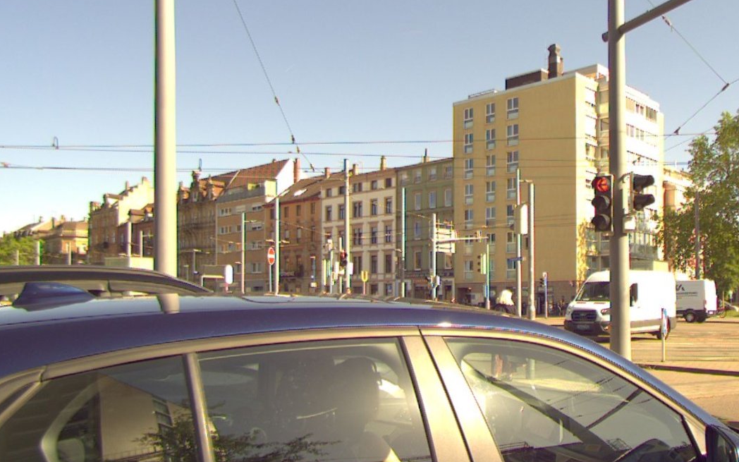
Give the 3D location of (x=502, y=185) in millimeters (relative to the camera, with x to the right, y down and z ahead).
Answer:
(14184, -4611, 73178)

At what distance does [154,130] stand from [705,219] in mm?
63408

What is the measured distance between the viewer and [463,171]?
7742 cm

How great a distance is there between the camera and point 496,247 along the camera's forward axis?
2878 inches

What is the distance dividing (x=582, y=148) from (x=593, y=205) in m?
61.6

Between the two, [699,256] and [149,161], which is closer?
[149,161]

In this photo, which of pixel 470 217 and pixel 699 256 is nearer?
pixel 699 256

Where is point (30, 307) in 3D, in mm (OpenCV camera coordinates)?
(-871, 194, 1870)

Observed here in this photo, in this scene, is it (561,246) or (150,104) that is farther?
(561,246)

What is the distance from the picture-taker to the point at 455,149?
7811 cm

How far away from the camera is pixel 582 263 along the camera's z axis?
2655 inches

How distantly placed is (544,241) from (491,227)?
680 cm

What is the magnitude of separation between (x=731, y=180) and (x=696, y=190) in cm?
330

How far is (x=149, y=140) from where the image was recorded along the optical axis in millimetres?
8775

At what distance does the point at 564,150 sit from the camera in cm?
6776

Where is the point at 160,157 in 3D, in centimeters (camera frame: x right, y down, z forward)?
(-252, -84, 881)

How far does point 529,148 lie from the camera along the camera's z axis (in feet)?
233

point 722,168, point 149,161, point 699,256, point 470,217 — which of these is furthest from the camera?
point 470,217

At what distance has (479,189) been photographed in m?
75.2

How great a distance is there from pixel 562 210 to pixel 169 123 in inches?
2457

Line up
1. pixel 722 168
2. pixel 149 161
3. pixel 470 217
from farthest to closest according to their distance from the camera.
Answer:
pixel 470 217
pixel 722 168
pixel 149 161

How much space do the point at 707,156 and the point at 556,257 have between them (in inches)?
724

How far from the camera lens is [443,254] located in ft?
260
